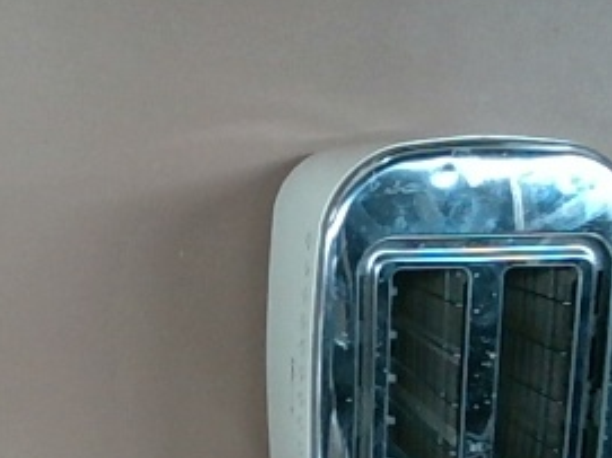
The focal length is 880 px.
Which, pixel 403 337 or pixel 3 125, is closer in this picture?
pixel 403 337

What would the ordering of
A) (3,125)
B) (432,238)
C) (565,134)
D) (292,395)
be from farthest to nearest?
(565,134)
(3,125)
(292,395)
(432,238)

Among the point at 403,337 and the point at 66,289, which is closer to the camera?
the point at 403,337

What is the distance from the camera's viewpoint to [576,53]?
60.3 cm

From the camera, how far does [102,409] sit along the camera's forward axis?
1.845 feet

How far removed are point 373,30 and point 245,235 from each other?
0.150 m

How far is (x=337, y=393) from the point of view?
408 millimetres

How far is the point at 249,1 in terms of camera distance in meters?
0.561

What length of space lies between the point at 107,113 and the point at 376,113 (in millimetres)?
170

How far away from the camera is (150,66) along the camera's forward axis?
55.3cm

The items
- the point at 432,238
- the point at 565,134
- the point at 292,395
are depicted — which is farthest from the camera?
the point at 565,134

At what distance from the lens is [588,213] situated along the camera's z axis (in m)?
0.419

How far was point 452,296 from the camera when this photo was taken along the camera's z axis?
43.0 centimetres

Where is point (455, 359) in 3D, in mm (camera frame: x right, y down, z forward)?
(70, 63, 426)

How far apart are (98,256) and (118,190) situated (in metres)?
0.044

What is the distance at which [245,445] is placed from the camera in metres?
0.582

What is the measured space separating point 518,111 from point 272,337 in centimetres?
21.6

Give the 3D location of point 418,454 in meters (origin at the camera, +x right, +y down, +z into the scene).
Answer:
(0.060, 0.121, 0.468)

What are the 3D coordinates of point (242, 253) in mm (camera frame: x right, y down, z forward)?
(-42, 17, 572)

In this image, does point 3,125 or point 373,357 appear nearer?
point 373,357

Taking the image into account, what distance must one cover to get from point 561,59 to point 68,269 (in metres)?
0.341

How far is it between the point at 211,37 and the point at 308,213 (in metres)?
0.169

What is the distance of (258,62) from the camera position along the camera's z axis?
1.854ft
